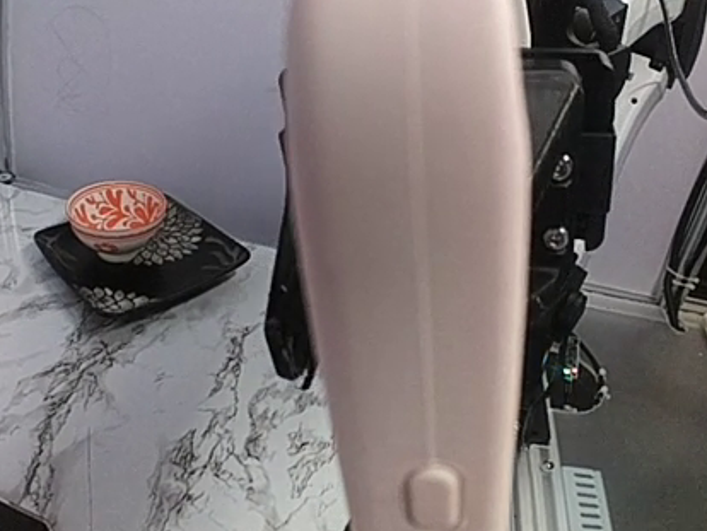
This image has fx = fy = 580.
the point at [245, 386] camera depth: 496 mm
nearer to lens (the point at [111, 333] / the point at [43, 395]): the point at [43, 395]
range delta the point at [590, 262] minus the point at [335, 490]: 309 mm
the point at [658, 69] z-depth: 418 mm
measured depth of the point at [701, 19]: 385 mm
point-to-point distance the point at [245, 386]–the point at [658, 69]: 450 mm
